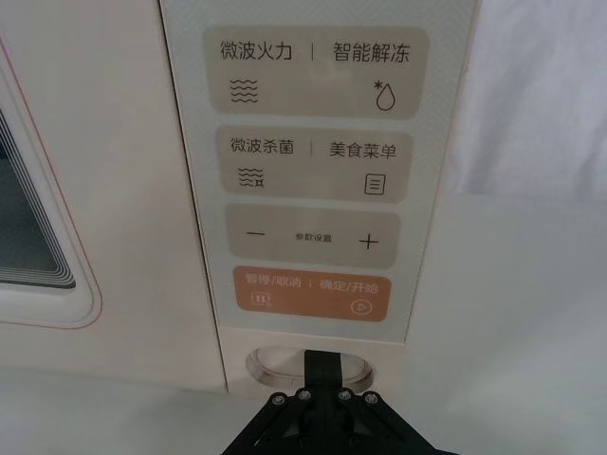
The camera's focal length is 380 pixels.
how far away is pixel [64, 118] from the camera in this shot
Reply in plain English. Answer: Around 11.7 cm.
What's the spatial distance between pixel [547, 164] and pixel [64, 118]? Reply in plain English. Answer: About 50.8 cm apart.
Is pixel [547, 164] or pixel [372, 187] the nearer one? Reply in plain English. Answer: Pixel [372, 187] is the nearer one.
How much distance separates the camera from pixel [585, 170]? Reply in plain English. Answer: About 45.2 cm.
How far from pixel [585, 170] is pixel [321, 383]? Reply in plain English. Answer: About 47.4 cm apart.
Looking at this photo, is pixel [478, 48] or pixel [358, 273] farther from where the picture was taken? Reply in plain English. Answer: I'd go with pixel [478, 48].
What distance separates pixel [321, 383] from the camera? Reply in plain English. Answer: It's roughly 14.9 cm from the lens.
